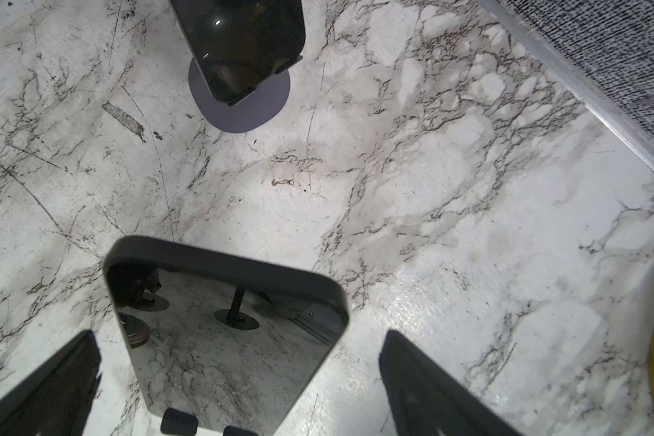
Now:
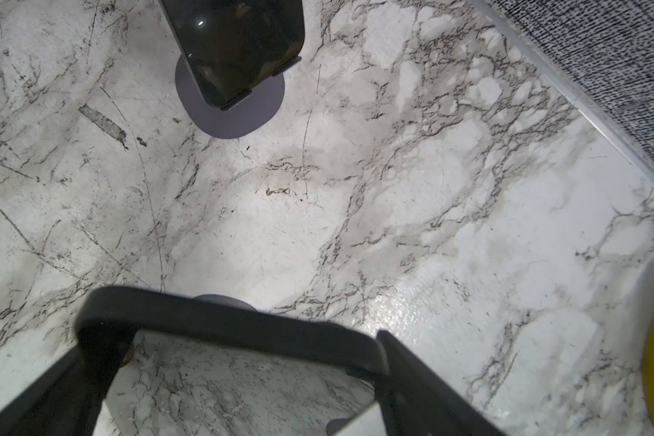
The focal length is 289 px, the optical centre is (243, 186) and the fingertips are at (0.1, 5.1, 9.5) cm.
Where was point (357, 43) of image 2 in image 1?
[360, 42]
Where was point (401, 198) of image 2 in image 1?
[402, 190]
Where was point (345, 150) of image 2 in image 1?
[347, 144]
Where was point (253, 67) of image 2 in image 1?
[264, 64]
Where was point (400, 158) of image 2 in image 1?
[401, 151]
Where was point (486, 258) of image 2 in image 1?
[487, 249]
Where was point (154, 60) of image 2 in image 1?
[169, 61]
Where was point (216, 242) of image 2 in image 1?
[224, 228]
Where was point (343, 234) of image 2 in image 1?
[345, 223]
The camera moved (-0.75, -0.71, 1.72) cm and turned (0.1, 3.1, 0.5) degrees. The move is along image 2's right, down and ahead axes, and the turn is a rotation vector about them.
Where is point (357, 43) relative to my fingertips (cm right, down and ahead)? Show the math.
Same point in image 1: (360, 42)
Lens distortion: small
Corrected for the turn = (360, 42) rotated by (-0.1, -3.1, -0.5) degrees = (341, 45)
Disparity in x = 341 - 357 = -16 px
Pixels from centre = 341 - 243 = 98 px
Depth = (focal length · move right - pixels from centre · move ahead) / disparity = (289 · (-0.75) - 98 · 1.72) / (-16) = (-216.75 - 168.56) / (-16) = -385.31 / (-16) = 24.1 cm
Right of the camera ≈ 9.5 cm
Down from the camera ≈ -11.1 cm
Offset = (right, down, depth) - fingertips = (9.5, -11.1, 24.1) - (0.1, 5.1, 9.5) = (9.4, -16.2, 14.6) cm
Would closing now pinch that exact spot? no
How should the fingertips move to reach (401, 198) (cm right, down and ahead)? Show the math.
Same point in image 1: (402, 190)
Lens distortion: small
Corrected for the turn = (402, 190) rotated by (-0.1, -3.1, -0.5) degrees = (382, 189)
Disparity in x = 382 - 401 = -19 px
Pixels from centre = 382 - 243 = 139 px
Depth = (focal length · move right - pixels from centre · move ahead) / disparity = (289 · (-0.75) - 139 · 1.72) / (-19) = (-216.75 - 239.08) / (-19) = -455.83 / (-19) = 24.0 cm
Right of the camera = (x - centre x) · depth / focal length = (401 - 243) · 24.0 / 289 = 13.1 cm
Down from the camera = (y - centre y) · depth / focal length = (198 - 186) · 24.0 / 289 = 1.0 cm
Offset = (right, down, depth) - fingertips = (13.1, 1.0, 24.0) - (0.1, 5.1, 9.5) = (13.0, -4.1, 14.5) cm
Would closing now pinch that exact spot? no
